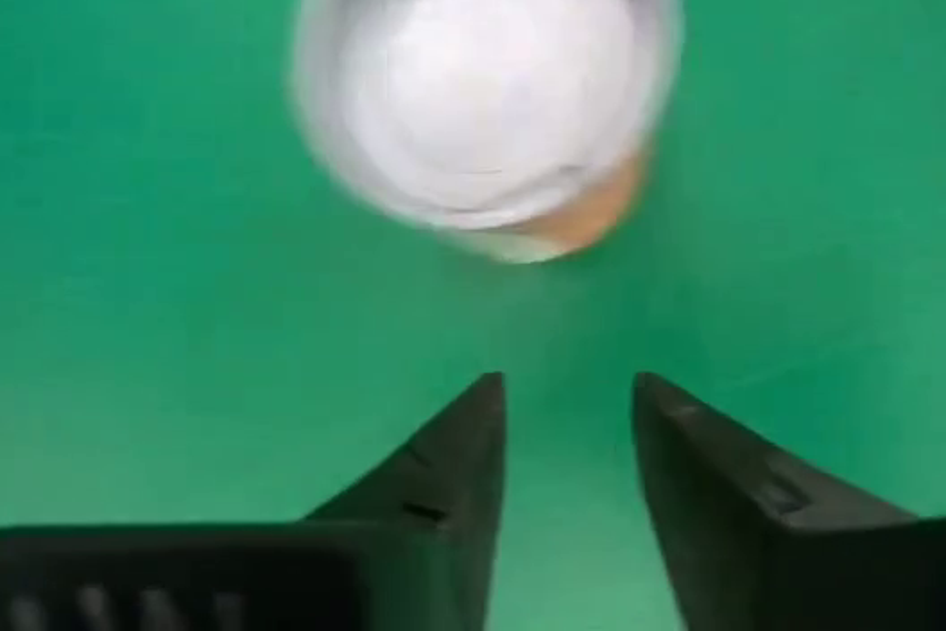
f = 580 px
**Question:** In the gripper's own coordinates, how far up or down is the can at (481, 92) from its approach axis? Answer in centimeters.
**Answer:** The gripper should go 5.5 centimeters up.

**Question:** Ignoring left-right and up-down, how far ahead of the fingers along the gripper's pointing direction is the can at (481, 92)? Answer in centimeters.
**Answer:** Close to 1.5 centimeters.

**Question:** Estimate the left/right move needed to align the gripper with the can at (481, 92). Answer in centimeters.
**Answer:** That's 1.9 centimeters to the left.

